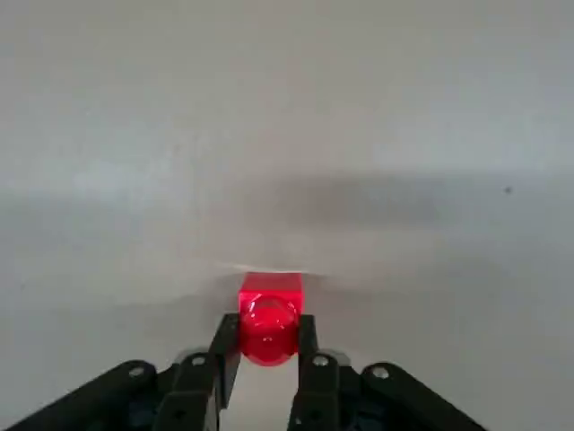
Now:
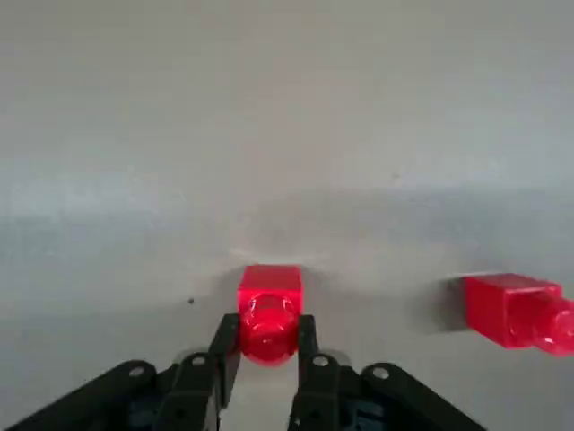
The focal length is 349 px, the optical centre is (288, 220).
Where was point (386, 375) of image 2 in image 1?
on the gripper
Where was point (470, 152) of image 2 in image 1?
out of view
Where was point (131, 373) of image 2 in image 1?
on the gripper
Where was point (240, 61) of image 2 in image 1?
out of view
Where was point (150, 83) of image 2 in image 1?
out of view
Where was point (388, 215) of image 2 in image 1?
out of view
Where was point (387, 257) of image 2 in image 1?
out of view
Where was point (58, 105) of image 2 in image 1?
out of view
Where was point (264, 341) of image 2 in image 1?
moved
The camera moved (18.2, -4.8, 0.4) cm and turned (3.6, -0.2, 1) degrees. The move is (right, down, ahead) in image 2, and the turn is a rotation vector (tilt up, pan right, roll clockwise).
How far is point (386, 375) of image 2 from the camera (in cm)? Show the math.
Match in image 1: it moves with the camera, so can't triangulate
Estimated depth ~ 9.9 cm
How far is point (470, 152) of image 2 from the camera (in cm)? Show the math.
Match in image 1: out of view, so can't triangulate
Estimated depth ~ 19.7 cm
